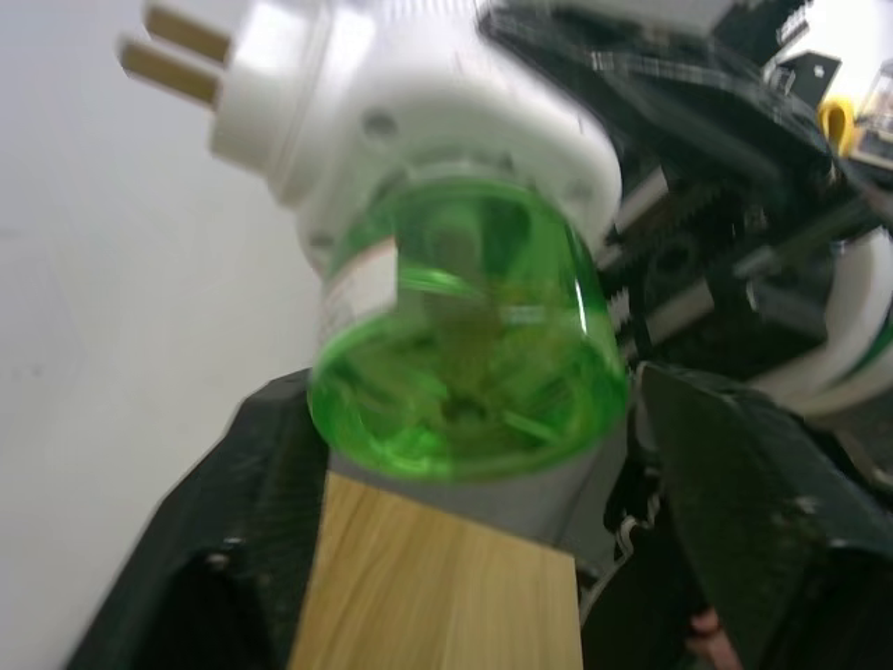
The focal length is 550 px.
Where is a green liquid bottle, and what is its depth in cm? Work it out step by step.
Location: (429, 401)
Opposite edges: (468, 179), (468, 479)
Apparent size = 479 - 179 = 300 px
True size ≈ 4.8 cm
Depth = focal length · true size / apparent size = 550 · 4.8 / 300 = 8.8 cm
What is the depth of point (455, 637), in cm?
38.7
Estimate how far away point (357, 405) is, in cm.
8.2
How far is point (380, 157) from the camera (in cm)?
8.8
